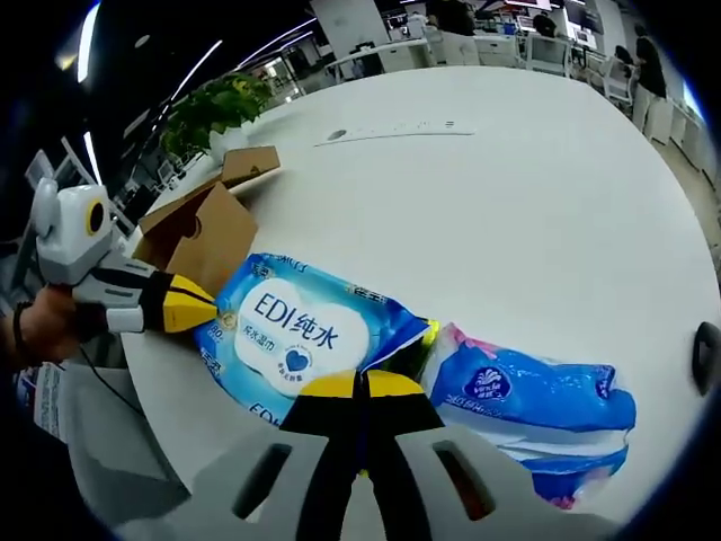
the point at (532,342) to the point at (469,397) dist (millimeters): 87
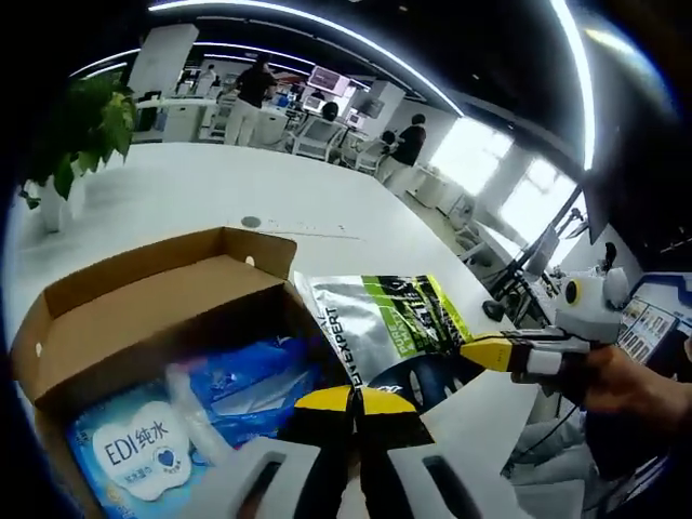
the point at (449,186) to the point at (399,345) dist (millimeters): 4812
